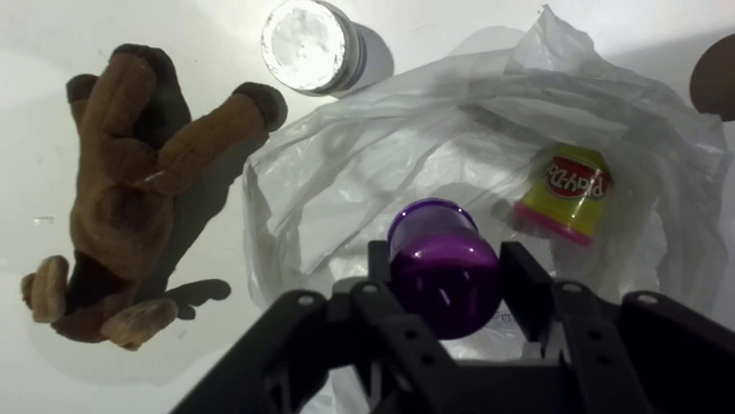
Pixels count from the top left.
[request] Which sits closer to the camera, the purple container seen at (442, 276) or the pink lid seen at (555, 225), in this frame? Tell me briefly.
[reply] Should be the purple container.
[request] the camera and the spot at (608, 39) more than 50 cm apart? Return a boolean.
[reply] False
[request] Is the open bag seen at (332, 212) out past 55 cm from the camera? Return a boolean.
[reply] False
